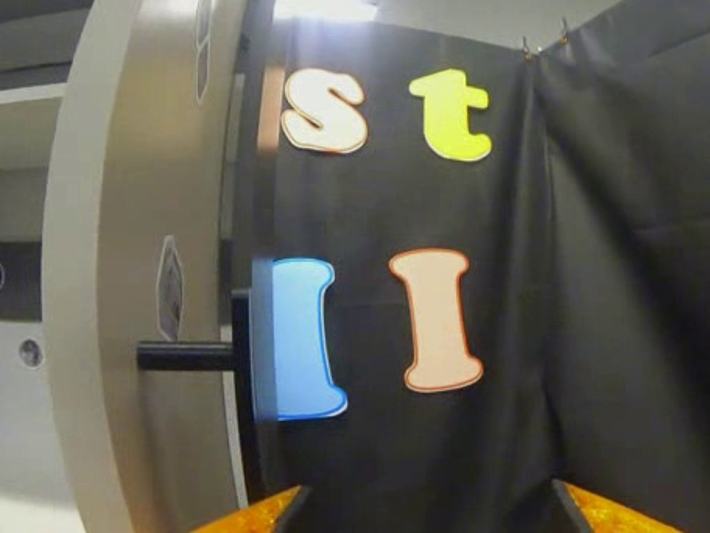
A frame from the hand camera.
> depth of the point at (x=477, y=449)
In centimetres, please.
Approx. 93.9 cm
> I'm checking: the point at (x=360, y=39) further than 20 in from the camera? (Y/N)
Y
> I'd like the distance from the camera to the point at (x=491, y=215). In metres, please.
Approx. 1.064 m
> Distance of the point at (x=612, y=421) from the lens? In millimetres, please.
Approx. 808 mm
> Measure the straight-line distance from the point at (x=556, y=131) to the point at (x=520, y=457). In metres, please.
Approx. 0.860 m
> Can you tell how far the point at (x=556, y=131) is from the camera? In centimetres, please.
Approx. 107.0 cm
